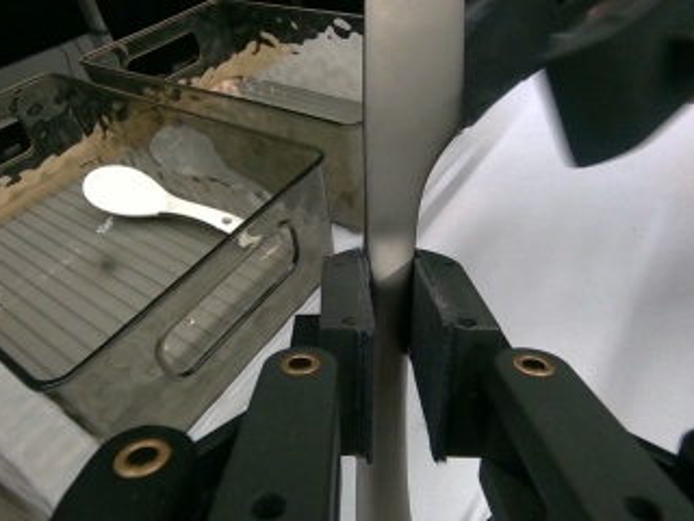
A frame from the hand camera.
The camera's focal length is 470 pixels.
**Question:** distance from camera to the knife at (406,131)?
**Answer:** 0.098 m from the camera.

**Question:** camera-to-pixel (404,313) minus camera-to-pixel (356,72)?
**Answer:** Looks like -0.301 m.

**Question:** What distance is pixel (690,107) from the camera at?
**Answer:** Pixel (690,107) sits about 0.364 m away.

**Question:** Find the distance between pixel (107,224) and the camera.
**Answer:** It's 0.328 m away.

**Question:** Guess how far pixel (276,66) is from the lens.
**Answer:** 0.454 m from the camera.

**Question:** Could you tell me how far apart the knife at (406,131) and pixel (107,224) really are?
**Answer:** Roughly 0.291 m in a straight line.

